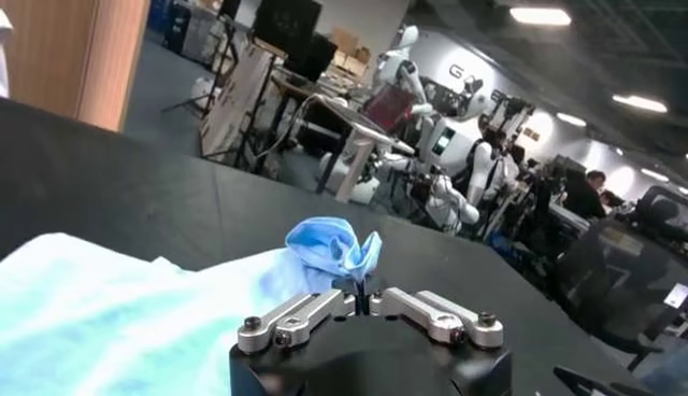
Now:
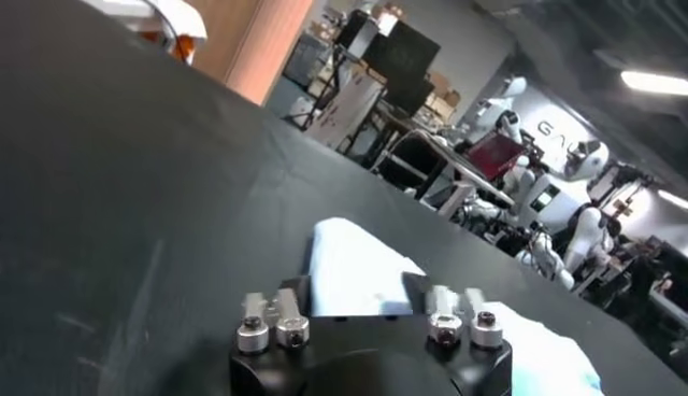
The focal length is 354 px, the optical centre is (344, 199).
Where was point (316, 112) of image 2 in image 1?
[217, 91]
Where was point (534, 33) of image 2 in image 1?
out of view
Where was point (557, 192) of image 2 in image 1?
[453, 133]
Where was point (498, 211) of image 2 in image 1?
[407, 161]
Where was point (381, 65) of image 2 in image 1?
[265, 32]
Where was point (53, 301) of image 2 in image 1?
out of view
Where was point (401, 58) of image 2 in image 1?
[284, 22]
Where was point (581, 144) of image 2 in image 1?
[466, 84]
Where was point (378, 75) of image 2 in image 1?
[266, 44]
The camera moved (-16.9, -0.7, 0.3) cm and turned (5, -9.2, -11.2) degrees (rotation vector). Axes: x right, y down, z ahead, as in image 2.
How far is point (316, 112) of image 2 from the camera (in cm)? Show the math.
Same point in image 1: (217, 91)
Lens distortion: small
Without the rotation = (217, 91) rotated by (-5, 9.2, 11.2) degrees = (299, 112)
Shift in x = 299 - 316 = -17 px
Pixels from centre = 299 - 344 = -45 px
Depth = (focal length * move right - pixels from centre * move ahead) / shift = (354 * (-16.9) - (-45) * 0.3) / (-17) = (-5982.6 - (-13.5)) / (-17) = -5969.1 / (-17) = 351.1 cm
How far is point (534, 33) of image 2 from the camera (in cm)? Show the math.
Same point in image 1: out of view, so can't triangulate
Depth by eye ≈ 586.9 cm
